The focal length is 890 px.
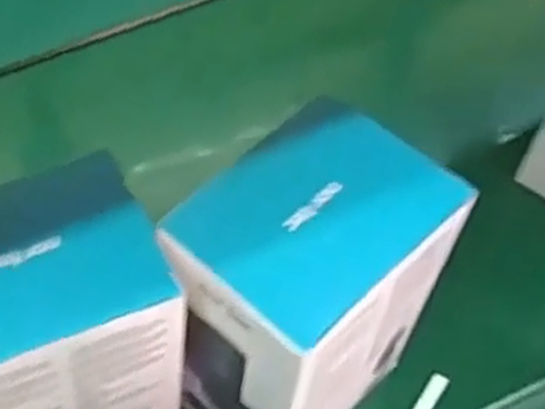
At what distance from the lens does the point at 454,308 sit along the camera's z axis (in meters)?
1.014

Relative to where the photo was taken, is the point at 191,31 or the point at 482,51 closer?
the point at 191,31

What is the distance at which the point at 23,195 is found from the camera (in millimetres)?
499

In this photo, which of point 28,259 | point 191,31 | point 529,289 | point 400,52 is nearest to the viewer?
point 28,259

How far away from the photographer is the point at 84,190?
1.664 ft

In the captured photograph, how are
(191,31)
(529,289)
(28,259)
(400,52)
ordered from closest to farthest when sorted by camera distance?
(28,259) → (529,289) → (191,31) → (400,52)

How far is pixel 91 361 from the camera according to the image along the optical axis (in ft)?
1.607

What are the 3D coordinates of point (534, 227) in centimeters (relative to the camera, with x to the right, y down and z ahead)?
(26.0, 2.4, 96.6)

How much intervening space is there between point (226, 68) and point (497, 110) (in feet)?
1.372

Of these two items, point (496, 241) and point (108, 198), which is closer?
point (108, 198)

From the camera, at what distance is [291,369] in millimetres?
492

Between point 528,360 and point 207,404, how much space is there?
0.480m

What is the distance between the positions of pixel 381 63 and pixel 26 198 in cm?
91.1

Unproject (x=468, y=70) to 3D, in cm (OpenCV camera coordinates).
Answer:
(28.5, -20.1, 140.9)

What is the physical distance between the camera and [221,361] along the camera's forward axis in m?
0.564

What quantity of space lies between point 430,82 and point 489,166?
1.631 ft

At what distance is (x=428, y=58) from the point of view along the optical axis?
1422 millimetres

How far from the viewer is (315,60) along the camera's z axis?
1.324 metres

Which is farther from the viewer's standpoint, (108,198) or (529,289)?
(529,289)

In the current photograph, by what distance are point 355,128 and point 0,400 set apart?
0.862 feet

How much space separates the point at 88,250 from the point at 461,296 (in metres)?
0.603

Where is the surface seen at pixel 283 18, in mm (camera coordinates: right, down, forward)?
(12, -262, 1274)

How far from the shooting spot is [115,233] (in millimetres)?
501
